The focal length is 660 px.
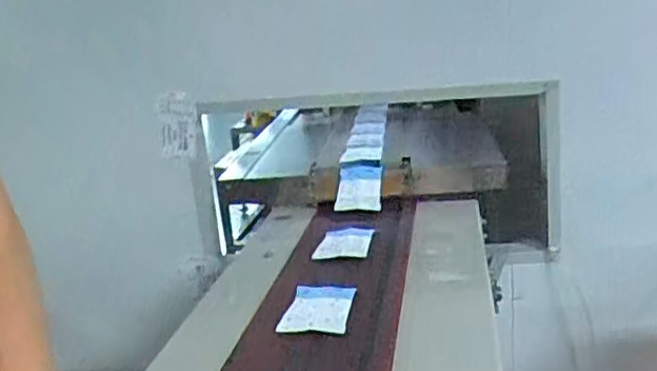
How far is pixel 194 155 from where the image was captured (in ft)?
4.593

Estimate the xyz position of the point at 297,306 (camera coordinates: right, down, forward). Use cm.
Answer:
(-4.2, 16.2, 89.0)

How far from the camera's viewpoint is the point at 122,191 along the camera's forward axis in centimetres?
156.3

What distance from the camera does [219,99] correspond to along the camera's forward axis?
55.71 inches

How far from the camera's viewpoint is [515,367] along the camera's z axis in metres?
1.638

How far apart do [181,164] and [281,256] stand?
0.347 meters

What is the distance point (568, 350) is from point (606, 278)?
0.763 ft

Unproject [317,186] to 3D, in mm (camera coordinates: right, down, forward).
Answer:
(-22, 1, 1349)

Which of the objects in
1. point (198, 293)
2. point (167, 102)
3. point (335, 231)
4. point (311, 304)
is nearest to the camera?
point (311, 304)

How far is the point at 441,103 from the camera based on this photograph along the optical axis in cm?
139.2

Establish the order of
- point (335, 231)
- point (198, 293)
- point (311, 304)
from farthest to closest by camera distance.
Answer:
point (198, 293) > point (335, 231) > point (311, 304)

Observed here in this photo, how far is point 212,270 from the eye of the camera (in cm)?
147.0

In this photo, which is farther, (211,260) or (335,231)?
(211,260)

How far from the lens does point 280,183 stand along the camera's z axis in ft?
4.431

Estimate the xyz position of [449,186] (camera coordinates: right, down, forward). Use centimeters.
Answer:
(24.2, 0.1, 133.1)

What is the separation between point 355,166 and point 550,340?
675mm

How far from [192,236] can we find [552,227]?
0.771 metres

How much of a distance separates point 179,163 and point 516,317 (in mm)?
836

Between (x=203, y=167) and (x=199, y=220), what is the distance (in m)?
0.121

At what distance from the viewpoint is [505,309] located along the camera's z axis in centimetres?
146.9

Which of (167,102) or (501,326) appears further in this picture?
(501,326)

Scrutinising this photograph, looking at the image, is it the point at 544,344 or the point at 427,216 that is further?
the point at 544,344

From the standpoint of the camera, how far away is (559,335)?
1.604m
